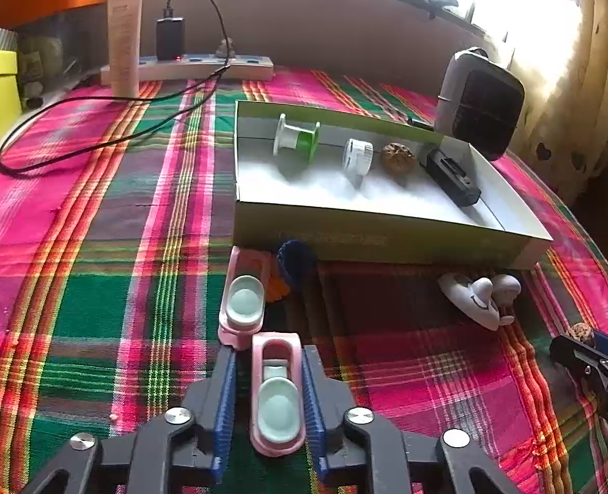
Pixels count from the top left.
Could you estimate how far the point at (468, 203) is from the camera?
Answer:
Approximately 25.7 cm.
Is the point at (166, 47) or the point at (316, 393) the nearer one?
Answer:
The point at (316, 393).
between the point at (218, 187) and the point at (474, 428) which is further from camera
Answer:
The point at (218, 187).
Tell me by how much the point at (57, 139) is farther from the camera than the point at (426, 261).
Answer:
Approximately 3.9 cm.
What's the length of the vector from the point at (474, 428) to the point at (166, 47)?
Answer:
Approximately 53.2 cm.
